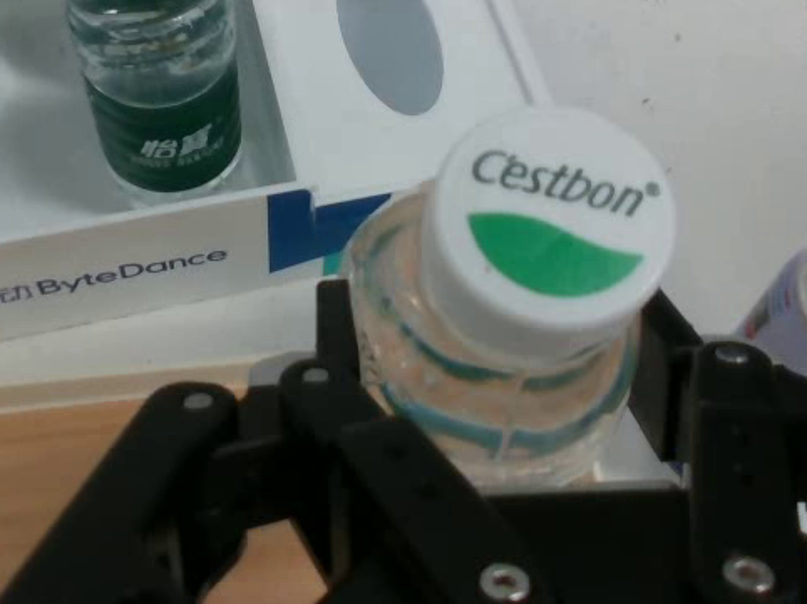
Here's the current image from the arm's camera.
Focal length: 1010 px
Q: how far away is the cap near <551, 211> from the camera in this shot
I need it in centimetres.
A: 14.3 cm
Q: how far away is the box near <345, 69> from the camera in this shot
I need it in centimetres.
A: 41.3 cm
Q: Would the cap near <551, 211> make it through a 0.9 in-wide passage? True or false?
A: false
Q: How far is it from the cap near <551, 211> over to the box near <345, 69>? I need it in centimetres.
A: 27.7 cm
